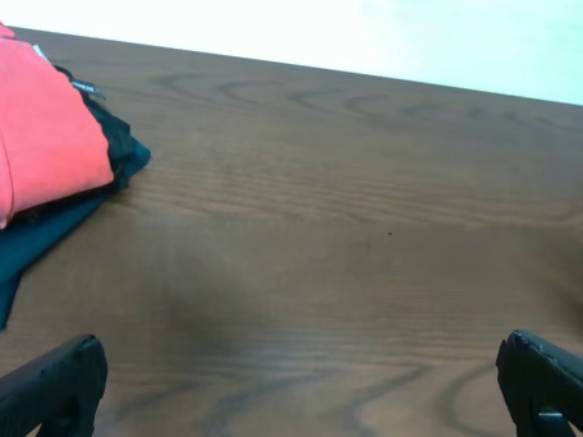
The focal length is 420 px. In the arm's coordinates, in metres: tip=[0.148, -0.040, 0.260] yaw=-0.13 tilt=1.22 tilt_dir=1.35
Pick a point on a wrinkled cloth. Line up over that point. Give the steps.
Wrinkled cloth: at (0, 143)
Spot straight below the gripper: below the picture
Offset right in the picture ≈ -0.183 m
Offset up in the picture ≈ 0.186 m
Picture right, in the arm's axes = (cos(yaw), sin(yaw)) = (cos(-0.13), sin(-0.13)) = (0.992, -0.130)
Picture up, in the arm's axes = (-sin(yaw), cos(yaw)) = (0.130, 0.992)
Move = offset right * picture right + offset up * picture up = -0.183 * (0.992, -0.130) + 0.186 * (0.130, 0.992) = (-0.157, 0.208) m
Goal = tip + move = (0.148, -0.040) + (-0.157, 0.208) = (-0.009, 0.168) m
Distance to move = sqrt((-0.157)^2 + 0.208^2) = 0.261 m
Lined up before the move (within 0.02 m)? 0.261 >= 0.02, so no
